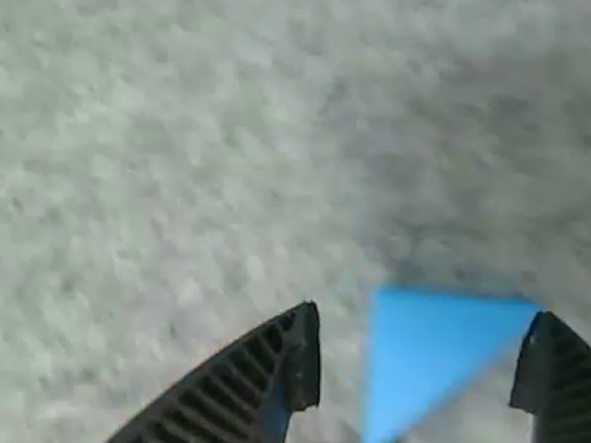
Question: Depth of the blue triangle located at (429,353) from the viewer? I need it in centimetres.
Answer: I'd say 13.1 cm.

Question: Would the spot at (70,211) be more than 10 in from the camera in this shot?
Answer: no

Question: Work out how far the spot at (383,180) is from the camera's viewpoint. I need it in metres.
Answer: 0.141 m.

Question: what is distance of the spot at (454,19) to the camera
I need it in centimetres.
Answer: Maybe 13.3 cm.

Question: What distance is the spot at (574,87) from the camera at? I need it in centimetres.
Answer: The depth is 12.7 cm.

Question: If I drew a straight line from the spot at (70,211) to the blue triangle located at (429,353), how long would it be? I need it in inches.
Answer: approx 3.6 in

